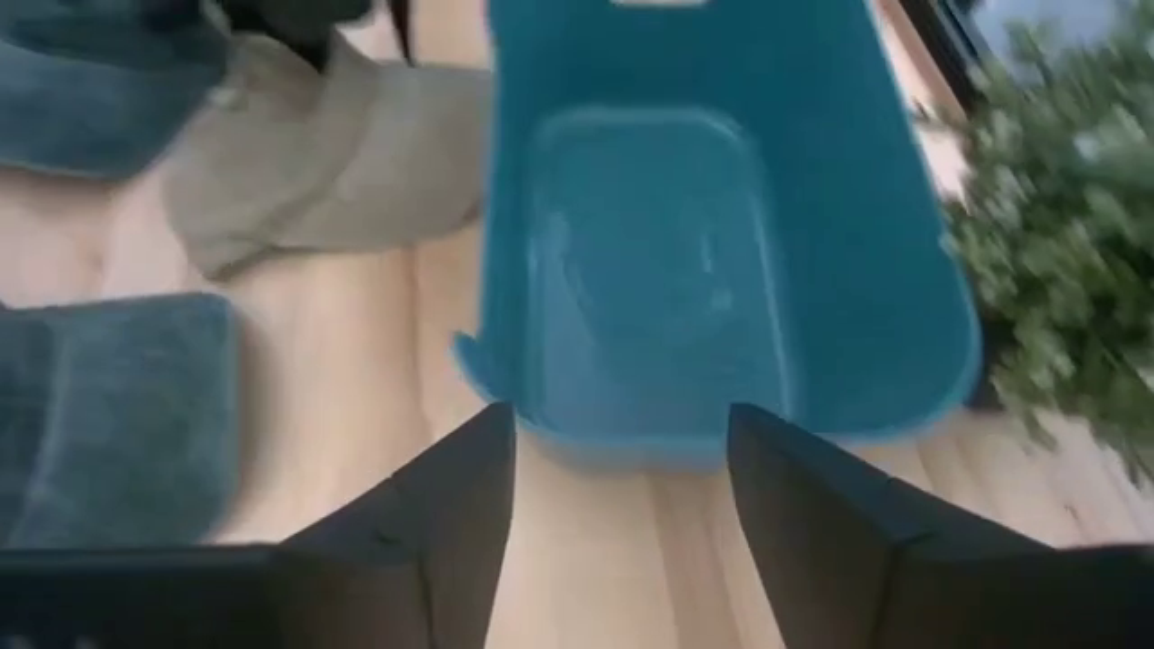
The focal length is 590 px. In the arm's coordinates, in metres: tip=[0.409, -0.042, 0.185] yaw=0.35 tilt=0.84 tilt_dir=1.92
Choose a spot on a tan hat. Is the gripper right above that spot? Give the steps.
Tan hat: pixel (305, 154)
Going straight down, the gripper lands at: (595, 550)
Offset right in the picture ≈ -0.174 m
Offset up in the picture ≈ 0.219 m
Picture right, in the arm's axes = (cos(yaw), sin(yaw)) = (cos(0.35), sin(0.35)) = (0.939, 0.343)
Picture up, in the arm's axes = (-sin(yaw), cos(yaw)) = (-0.343, 0.939)
Move = offset right × picture right + offset up × picture up = -0.174 × (0.939, 0.343) + 0.219 × (-0.343, 0.939) = (-0.239, 0.146) m
Target = tip + move = (0.409, -0.042) + (-0.239, 0.146) = (0.170, 0.104) m
Distance to move = √((-0.239)² + 0.146²) = 0.280 m
Lined up (within 0.02 m)? 0.280 ≥ 0.02, so no
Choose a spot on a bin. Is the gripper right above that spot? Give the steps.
Bin: pixel (723, 235)
Going straight down, the gripper lands at: (595, 550)
Offset right in the picture ≈ 0.079 m
Offset up in the picture ≈ 0.180 m
Picture right, in the arm's axes = (cos(yaw), sin(yaw)) = (cos(0.35), sin(0.35)) = (0.939, 0.343)
Picture up, in the arm's axes = (-sin(yaw), cos(yaw)) = (-0.343, 0.939)
Move = offset right × picture right + offset up × picture up = 0.079 × (0.939, 0.343) + 0.180 × (-0.343, 0.939) = (0.012, 0.196) m
Target = tip + move = (0.409, -0.042) + (0.012, 0.196) = (0.421, 0.154) m
Distance to move = √(0.012² + 0.196²) = 0.196 m
Lined up (within 0.02 m)? 0.196 ≥ 0.02, so no
